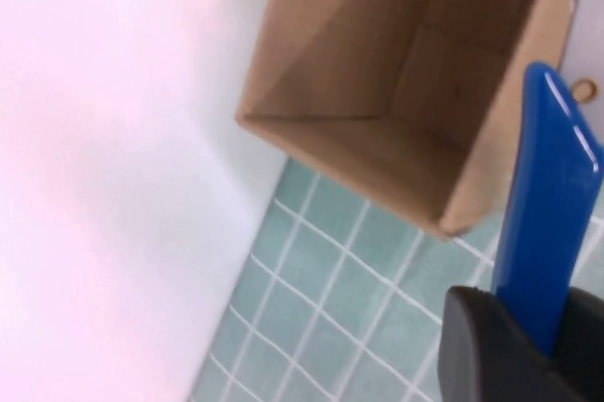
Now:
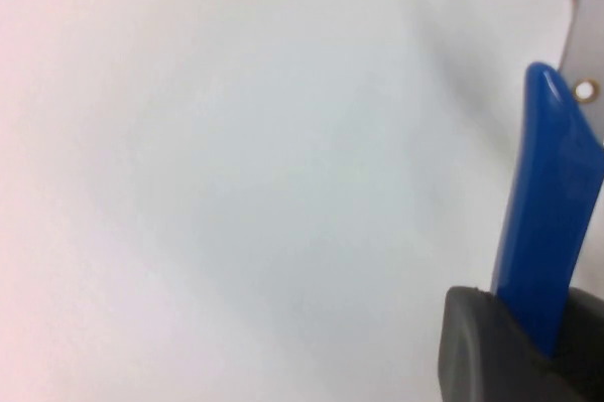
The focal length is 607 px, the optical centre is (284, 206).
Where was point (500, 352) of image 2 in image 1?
on the gripper
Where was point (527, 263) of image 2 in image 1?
on the gripper
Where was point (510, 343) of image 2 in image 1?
on the gripper
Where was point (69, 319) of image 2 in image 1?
out of view
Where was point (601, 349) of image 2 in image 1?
on the gripper
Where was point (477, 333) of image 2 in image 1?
on the gripper
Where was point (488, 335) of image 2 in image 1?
on the gripper
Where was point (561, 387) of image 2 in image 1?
on the gripper
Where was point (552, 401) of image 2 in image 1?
on the gripper
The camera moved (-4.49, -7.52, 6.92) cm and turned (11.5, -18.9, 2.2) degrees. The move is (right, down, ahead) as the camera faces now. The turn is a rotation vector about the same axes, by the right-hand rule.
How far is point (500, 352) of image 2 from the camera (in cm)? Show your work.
Match in image 1: it moves with the camera, so can't triangulate
Depth ≈ 8.2 cm
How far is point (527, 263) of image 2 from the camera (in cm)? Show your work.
Match in image 1: it moves with the camera, so can't triangulate
Depth ≈ 10.6 cm
